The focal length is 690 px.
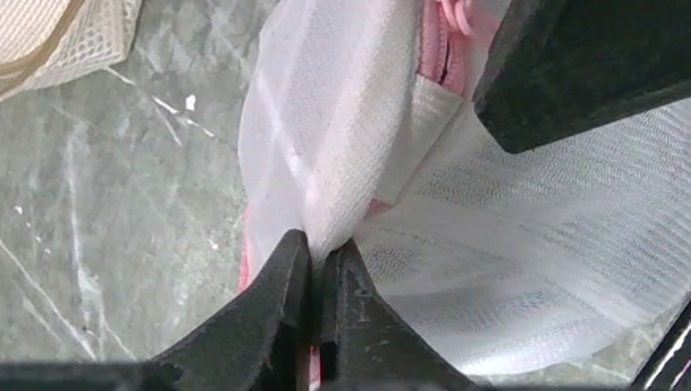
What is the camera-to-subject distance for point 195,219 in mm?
365

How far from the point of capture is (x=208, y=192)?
36.2 cm

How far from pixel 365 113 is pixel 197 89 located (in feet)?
0.822

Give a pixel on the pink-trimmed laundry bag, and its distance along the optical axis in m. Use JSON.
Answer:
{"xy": [571, 211], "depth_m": 0.171}

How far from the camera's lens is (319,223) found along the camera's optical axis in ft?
0.420

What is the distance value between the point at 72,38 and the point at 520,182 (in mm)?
257

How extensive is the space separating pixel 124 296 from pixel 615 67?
341 mm

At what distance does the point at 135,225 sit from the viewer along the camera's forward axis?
376mm

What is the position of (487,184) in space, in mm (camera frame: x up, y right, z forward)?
(3, 32, 155)

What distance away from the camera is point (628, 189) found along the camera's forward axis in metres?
0.175

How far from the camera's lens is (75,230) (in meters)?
0.389

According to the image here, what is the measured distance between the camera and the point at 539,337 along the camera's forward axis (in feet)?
0.658

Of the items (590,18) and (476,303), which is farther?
(476,303)

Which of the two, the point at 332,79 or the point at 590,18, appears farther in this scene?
the point at 332,79

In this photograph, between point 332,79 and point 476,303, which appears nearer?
point 332,79

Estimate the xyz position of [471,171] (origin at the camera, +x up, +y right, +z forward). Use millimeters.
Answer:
(5, 28, 150)

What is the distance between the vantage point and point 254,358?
83 millimetres

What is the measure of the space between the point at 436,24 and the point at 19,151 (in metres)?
0.338
